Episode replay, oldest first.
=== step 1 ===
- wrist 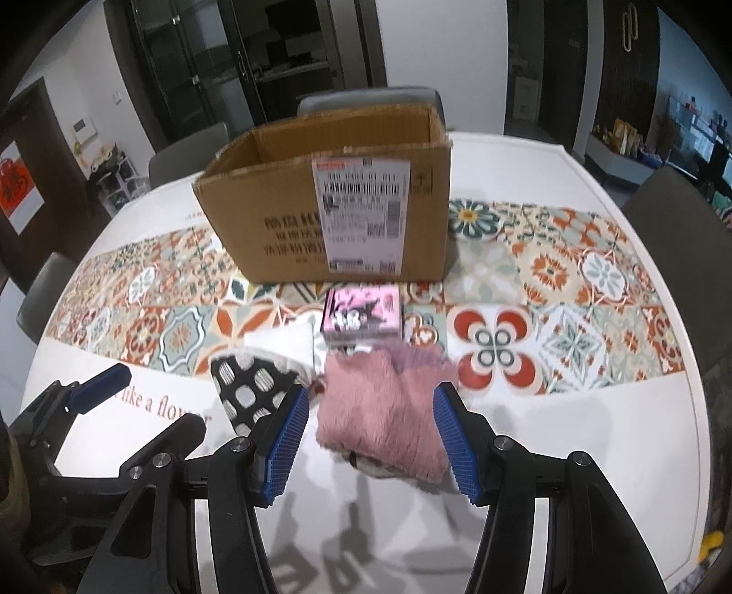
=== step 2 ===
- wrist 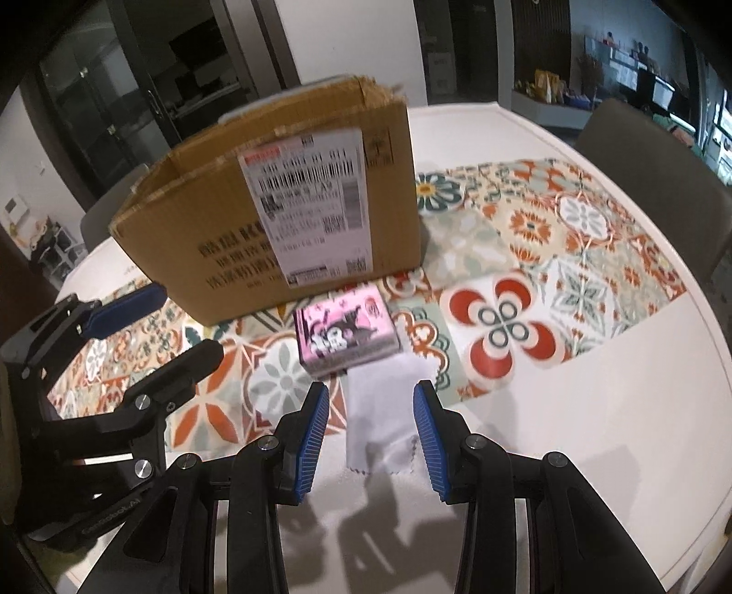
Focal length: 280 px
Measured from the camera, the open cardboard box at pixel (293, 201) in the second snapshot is 17 cm away.
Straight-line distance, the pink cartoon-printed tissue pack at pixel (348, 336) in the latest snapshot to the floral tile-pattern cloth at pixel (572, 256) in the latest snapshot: 23 cm.
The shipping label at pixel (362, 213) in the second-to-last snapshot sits 22 cm from the camera.
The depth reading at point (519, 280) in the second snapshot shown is 22 cm.
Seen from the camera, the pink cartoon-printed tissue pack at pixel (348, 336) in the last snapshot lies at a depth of 19 cm.
